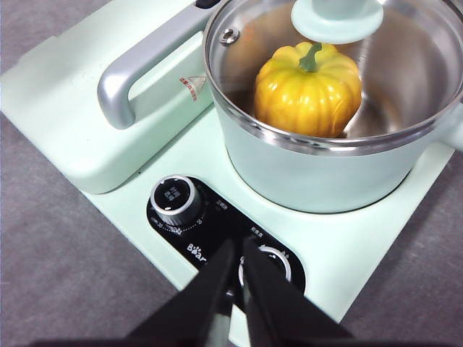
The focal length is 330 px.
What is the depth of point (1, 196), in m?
0.34
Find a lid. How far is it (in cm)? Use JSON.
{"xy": [337, 23], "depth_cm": 18.0}
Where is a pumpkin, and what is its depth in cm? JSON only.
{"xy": [308, 86], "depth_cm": 22.5}
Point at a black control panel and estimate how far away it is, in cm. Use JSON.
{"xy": [216, 231], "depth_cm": 23.8}
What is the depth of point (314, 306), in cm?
7.7
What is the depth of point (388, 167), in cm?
18.9
